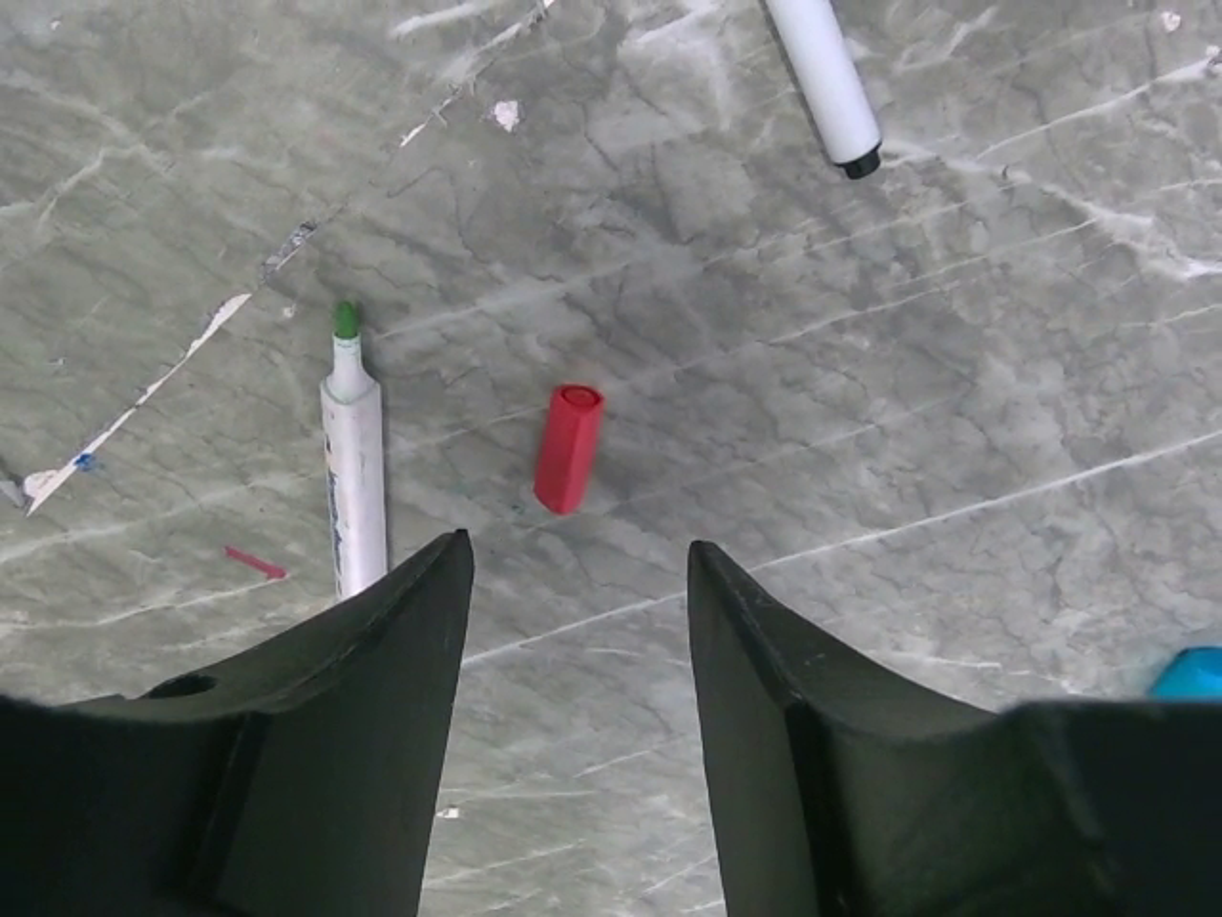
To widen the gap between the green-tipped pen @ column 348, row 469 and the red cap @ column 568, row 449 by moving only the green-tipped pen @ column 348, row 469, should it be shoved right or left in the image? left
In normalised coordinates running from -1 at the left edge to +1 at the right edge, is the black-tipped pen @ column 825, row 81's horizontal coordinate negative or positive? positive
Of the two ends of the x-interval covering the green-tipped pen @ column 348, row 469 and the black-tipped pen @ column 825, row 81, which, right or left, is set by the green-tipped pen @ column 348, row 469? left
